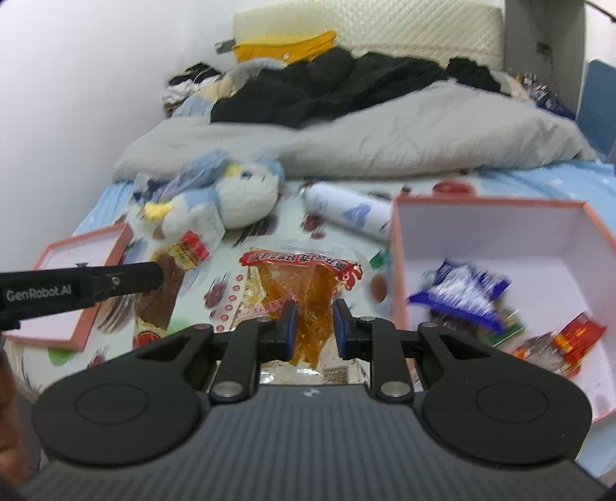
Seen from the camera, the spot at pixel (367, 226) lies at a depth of 44.5 centimetres.
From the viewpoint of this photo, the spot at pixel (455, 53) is 137.3 centimetres away.
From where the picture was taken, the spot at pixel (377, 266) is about 41.9 centimetres away.
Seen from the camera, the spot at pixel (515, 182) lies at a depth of 52.3 centimetres.
